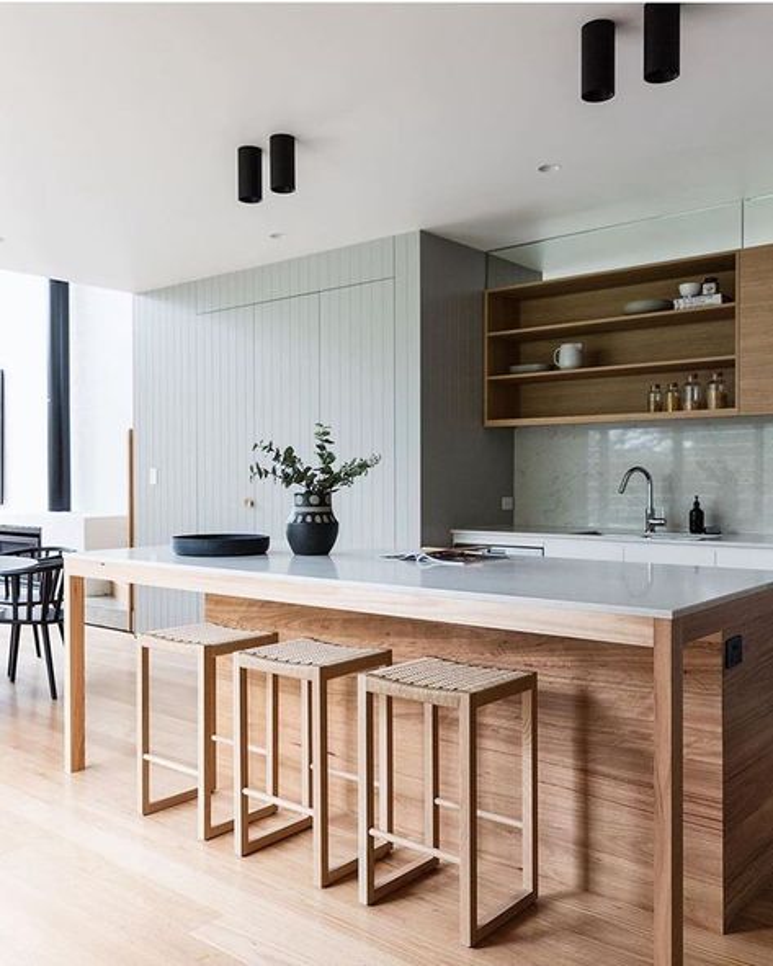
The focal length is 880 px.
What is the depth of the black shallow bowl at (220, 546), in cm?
321.8
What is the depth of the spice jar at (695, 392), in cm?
439.8
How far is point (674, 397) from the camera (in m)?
4.445
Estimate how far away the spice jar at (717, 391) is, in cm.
427.3
